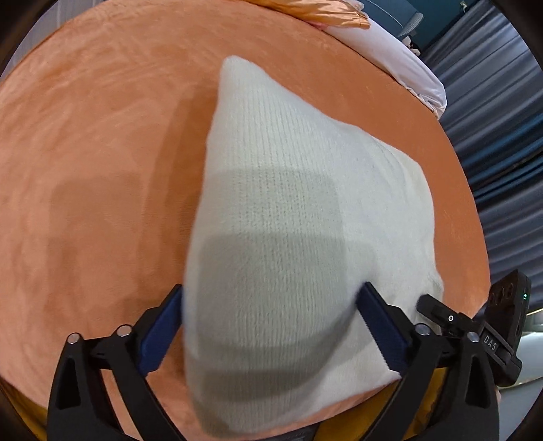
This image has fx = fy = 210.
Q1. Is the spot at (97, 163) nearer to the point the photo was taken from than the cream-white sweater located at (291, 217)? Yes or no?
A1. No.

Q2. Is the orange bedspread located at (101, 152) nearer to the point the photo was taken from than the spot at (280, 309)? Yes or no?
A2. No.

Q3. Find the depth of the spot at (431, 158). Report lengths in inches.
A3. 16.7 inches.

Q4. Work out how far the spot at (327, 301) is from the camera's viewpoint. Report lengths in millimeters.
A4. 90 millimeters.

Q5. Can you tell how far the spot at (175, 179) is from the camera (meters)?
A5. 0.147 meters.

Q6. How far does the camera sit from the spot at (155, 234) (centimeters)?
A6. 12.9 centimeters.

